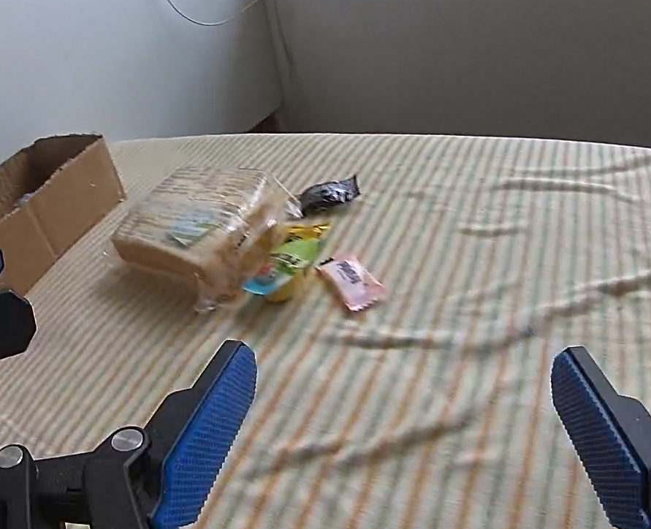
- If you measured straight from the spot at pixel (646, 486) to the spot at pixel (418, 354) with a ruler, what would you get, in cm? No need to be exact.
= 14
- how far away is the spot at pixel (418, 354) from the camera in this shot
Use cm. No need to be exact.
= 20
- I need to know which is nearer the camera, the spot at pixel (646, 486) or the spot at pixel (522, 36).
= spot at pixel (646, 486)
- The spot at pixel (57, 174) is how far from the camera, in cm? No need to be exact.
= 31
